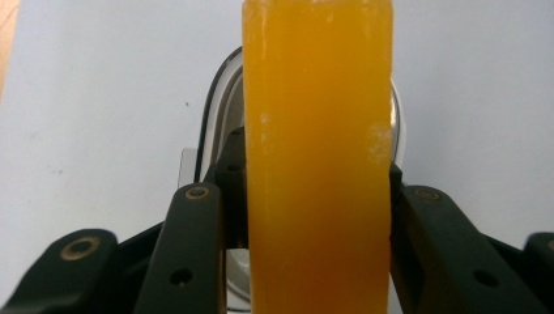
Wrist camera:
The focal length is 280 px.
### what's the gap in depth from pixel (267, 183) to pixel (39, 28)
About 4.7 in further away.

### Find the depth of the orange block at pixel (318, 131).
Depth: 2.8 in.

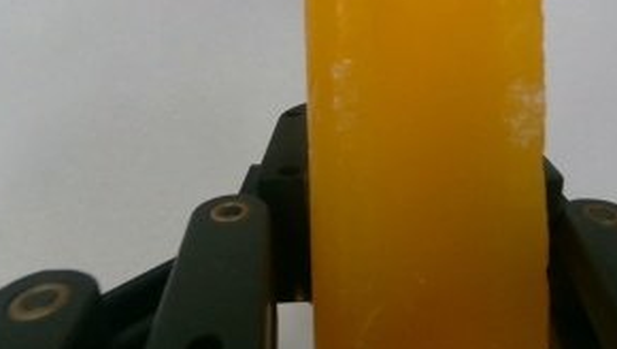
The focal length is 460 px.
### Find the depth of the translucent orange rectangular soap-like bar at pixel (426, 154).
Depth: 2.7 in.

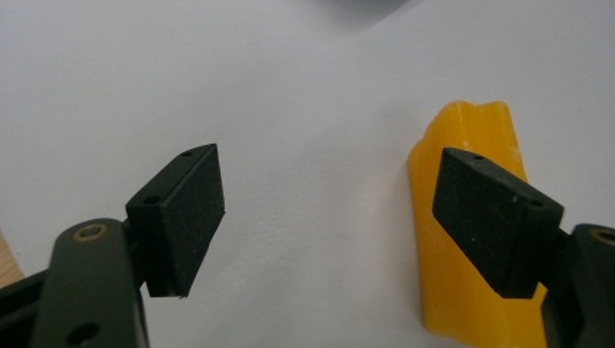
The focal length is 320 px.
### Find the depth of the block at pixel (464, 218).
Depth: 3.6 in.

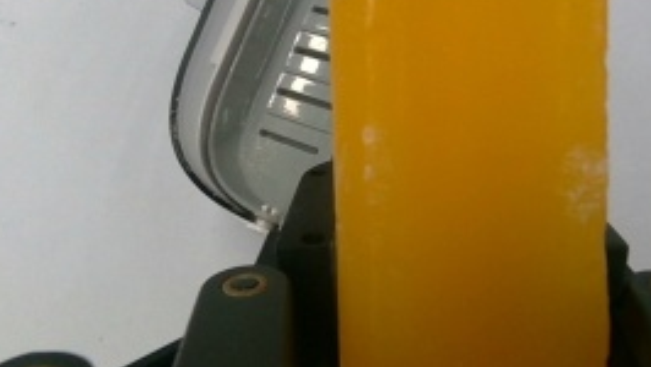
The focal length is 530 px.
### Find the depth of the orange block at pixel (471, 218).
Depth: 2.7 in.

